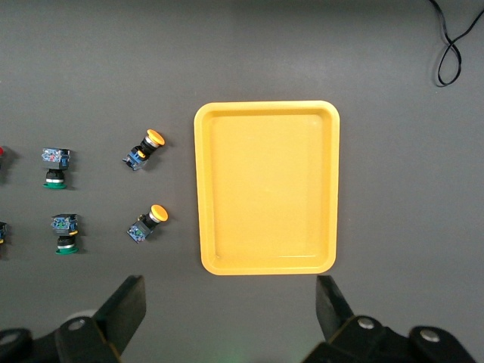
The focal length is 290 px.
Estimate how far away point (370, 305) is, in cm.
61.6
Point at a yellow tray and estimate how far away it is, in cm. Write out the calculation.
Pixel: (266, 197)
Edge pixels: (266, 101), (269, 274)
Apparent span = √((269 − 266)² + (274 − 101)²) = 173 px
Physical span ≈ 33.1 cm
Depth = focal length × physical span ÷ apparent span = 290 × 33.1 ÷ 173 = 55.5 cm
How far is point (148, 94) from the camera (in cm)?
55.6
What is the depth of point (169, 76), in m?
0.55
